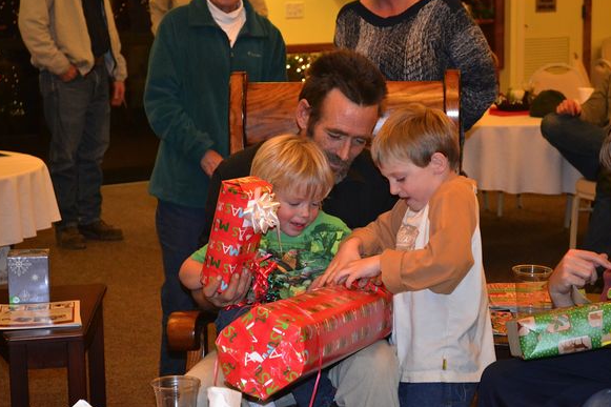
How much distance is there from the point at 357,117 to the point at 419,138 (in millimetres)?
274

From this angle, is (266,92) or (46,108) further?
(46,108)

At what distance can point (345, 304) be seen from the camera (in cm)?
226

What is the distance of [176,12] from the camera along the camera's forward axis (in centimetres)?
350

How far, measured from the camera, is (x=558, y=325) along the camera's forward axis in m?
2.19

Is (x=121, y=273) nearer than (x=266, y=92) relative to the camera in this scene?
No

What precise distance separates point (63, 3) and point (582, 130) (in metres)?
2.98

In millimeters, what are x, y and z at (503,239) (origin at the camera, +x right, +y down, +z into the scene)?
(1212, 219, 6289)

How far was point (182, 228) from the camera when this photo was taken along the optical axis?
3477mm

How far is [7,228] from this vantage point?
421 centimetres

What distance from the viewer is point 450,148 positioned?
2.46 m

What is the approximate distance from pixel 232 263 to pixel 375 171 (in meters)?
0.76

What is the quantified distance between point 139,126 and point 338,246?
598cm

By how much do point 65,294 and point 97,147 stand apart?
10.9 feet

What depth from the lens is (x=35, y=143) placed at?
7828 millimetres

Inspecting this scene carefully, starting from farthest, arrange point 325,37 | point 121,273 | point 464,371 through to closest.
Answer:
point 325,37 > point 121,273 > point 464,371

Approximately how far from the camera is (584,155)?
511cm

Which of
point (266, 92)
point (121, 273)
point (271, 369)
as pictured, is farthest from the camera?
point (121, 273)

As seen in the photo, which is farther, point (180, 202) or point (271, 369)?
point (180, 202)

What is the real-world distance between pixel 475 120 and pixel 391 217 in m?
0.91

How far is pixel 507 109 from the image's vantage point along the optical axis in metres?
5.78

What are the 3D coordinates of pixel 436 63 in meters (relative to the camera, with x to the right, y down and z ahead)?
(0.42, -0.45, 3.31)

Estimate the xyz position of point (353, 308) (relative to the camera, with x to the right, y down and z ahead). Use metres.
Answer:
(0.11, 0.23, 2.27)
